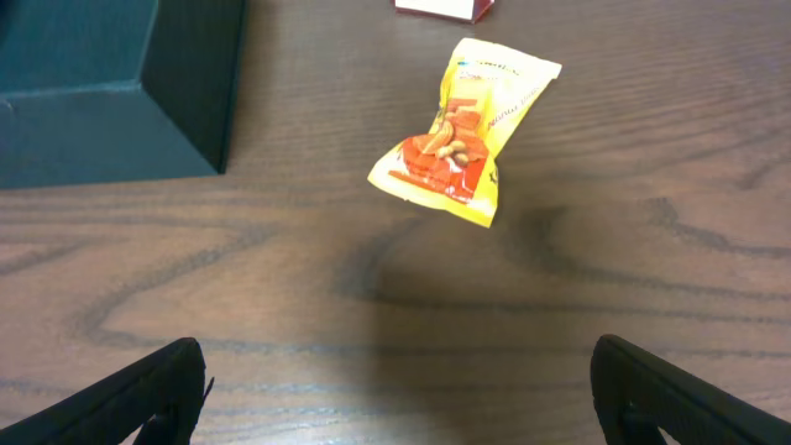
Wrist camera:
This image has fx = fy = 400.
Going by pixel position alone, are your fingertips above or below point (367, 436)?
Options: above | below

above

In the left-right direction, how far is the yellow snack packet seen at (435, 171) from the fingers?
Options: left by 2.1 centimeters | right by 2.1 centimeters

right by 2.1 centimeters

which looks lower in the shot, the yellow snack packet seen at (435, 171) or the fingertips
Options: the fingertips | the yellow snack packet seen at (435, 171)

the fingertips

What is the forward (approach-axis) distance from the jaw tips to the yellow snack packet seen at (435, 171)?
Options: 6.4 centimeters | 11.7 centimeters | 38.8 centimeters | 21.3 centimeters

11.7 centimeters

